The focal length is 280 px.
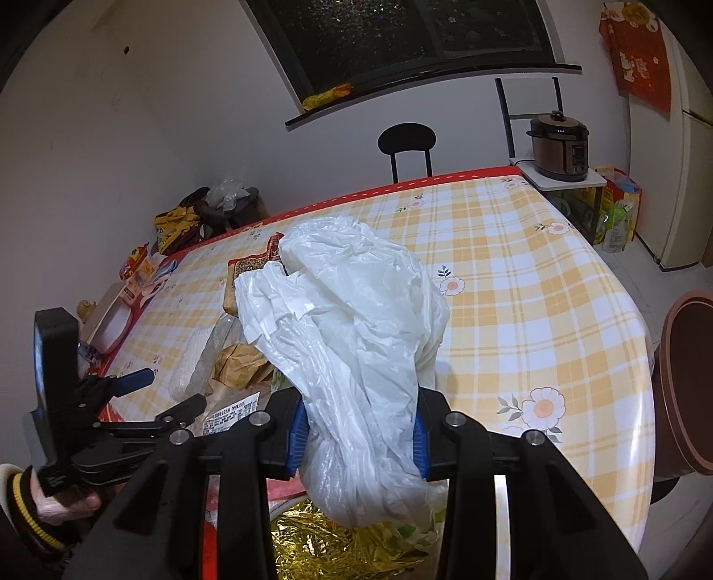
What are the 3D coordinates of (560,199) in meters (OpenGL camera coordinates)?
(0.996, 0.472, -0.995)

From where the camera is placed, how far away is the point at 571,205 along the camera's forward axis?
106.5cm

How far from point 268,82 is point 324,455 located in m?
1.47

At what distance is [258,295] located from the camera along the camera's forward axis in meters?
0.11

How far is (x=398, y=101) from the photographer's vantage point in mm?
1019

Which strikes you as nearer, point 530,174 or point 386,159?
point 530,174

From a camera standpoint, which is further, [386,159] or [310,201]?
[310,201]

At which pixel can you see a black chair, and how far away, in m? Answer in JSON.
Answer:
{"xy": [405, 138], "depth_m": 0.881}

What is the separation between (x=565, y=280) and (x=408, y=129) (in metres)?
0.86

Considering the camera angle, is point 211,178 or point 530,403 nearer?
point 530,403

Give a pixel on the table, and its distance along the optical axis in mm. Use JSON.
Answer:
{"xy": [534, 290], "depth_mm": 250}

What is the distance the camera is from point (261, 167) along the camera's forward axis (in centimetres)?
132.5

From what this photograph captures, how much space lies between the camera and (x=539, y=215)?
30.8cm

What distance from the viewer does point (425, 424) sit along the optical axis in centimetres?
7.7

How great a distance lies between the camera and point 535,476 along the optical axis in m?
0.05

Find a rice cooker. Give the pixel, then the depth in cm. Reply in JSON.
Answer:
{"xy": [559, 145], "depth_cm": 71.1}

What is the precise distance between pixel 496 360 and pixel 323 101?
1.30m

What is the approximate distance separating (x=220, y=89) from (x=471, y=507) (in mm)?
1638

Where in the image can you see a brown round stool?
(686, 379)

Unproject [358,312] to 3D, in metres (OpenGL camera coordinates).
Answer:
(0.001, -0.006, -0.101)

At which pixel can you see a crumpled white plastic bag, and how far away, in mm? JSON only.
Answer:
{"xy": [352, 321], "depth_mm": 103}

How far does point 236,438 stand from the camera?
0.07 m
